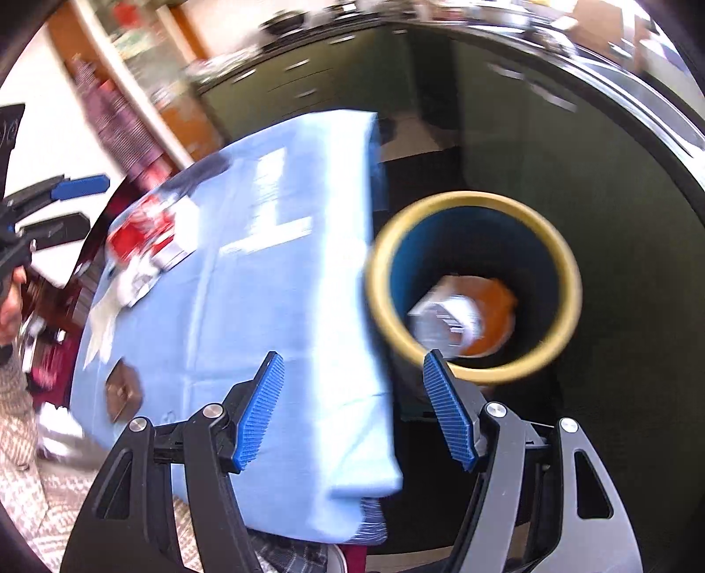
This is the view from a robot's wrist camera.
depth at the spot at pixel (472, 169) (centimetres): 93.6
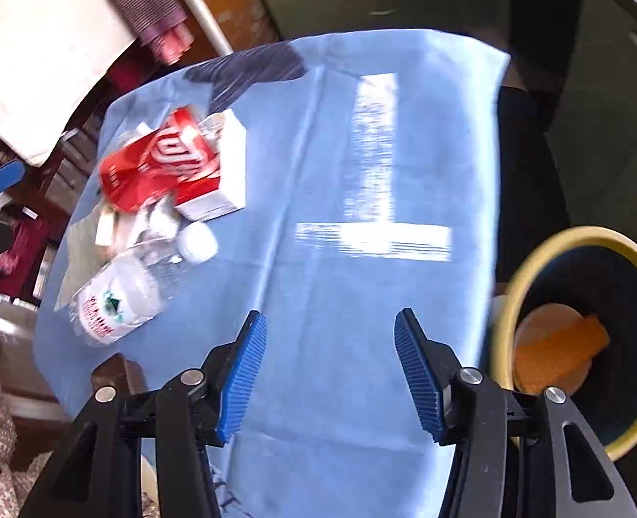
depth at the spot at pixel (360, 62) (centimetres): 29.0
